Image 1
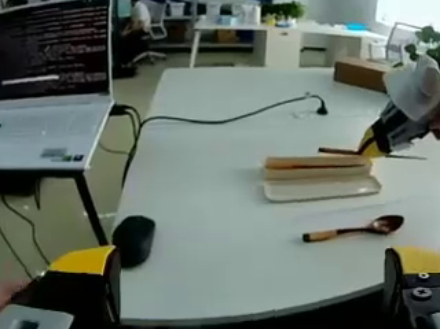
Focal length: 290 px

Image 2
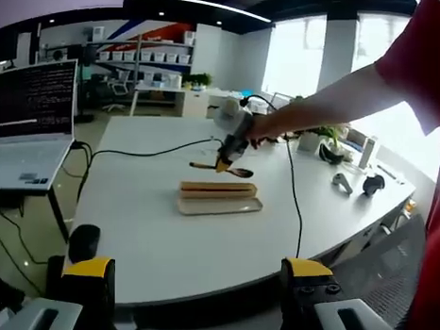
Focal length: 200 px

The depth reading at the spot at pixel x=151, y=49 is 4.146 m.
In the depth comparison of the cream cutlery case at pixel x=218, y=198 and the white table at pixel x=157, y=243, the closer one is the white table.
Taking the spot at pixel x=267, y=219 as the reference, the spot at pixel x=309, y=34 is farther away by 2.589 m.
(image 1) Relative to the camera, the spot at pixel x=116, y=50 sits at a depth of 4.047 m.
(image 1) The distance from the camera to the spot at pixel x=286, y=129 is 0.776 m.
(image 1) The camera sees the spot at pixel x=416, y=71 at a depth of 0.267 m.
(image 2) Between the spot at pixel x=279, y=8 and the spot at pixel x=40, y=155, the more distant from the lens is the spot at pixel x=279, y=8.
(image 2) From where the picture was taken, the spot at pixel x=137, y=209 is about 0.465 m away.
